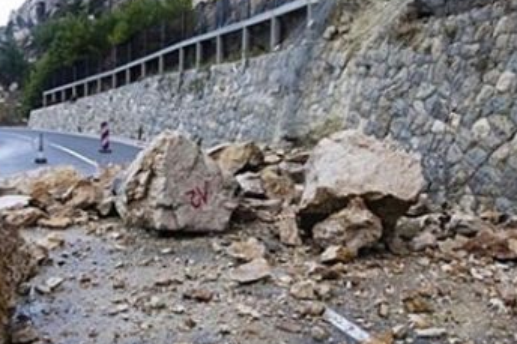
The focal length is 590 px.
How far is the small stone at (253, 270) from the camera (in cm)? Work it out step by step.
Edges: (231, 279), (269, 264)
Real span ~ 31.7 cm
Apparent span = sqrt((269 - 231)**2 + (279 - 264)**2) = 41 px
Distance from the camera = focal length * real span / apparent span = 590 * 31.7 / 41 = 456.2 cm
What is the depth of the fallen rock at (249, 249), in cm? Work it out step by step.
Edges: (227, 253), (264, 246)
Real span ~ 33.0 cm
Apparent span = sqrt((264 - 227)**2 + (253 - 246)**2) = 38 px
Distance from the camera = focal length * real span / apparent span = 590 * 33.0 / 38 = 512.4 cm
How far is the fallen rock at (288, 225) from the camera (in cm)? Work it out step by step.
Edges: (284, 209), (293, 246)
Real span ~ 36.6 cm
Apparent span = sqrt((293 - 284)**2 + (246 - 209)**2) = 38 px
Distance from the camera = focal length * real span / apparent span = 590 * 36.6 / 38 = 568.3 cm
